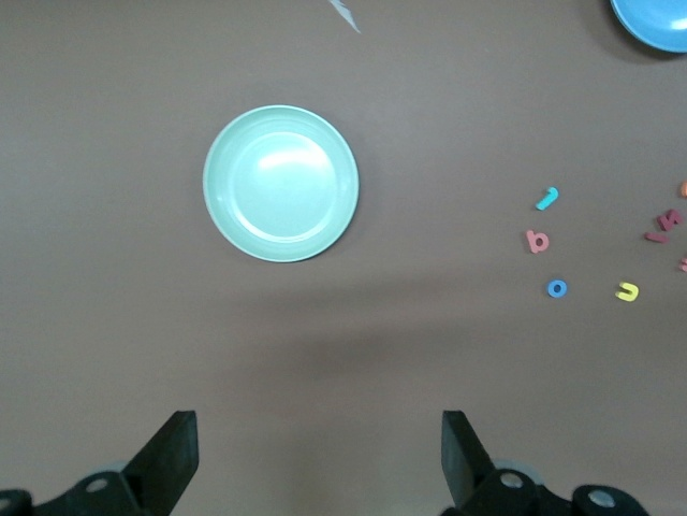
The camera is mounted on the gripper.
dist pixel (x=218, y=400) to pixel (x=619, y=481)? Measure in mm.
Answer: 606mm
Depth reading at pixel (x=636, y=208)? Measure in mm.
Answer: 551mm
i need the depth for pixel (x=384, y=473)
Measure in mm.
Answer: 617mm
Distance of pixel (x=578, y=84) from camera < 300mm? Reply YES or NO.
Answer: NO
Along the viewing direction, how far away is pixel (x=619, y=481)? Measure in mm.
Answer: 614mm
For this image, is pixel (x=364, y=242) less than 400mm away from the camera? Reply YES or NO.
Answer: NO
